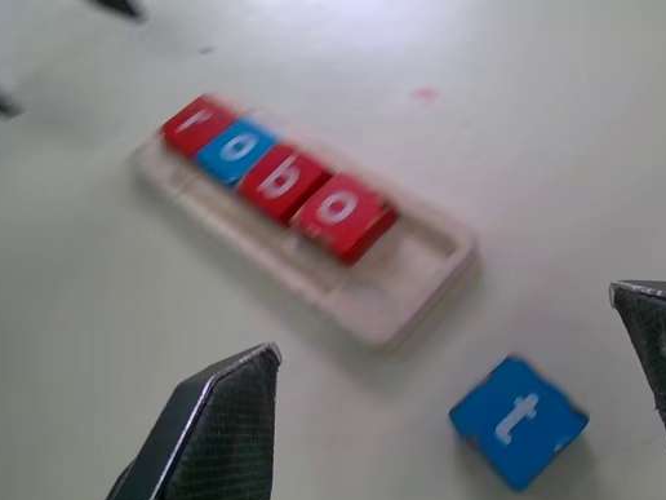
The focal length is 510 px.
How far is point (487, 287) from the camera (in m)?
0.189
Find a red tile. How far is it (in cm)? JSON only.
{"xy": [190, 129], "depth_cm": 23.8}
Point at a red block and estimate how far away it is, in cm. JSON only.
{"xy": [284, 177], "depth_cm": 21.3}
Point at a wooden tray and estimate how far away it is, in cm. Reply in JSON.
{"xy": [376, 297], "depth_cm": 18.9}
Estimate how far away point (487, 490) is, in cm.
15.5
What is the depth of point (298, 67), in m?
0.268
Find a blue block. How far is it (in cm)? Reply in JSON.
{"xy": [516, 419], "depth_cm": 14.7}
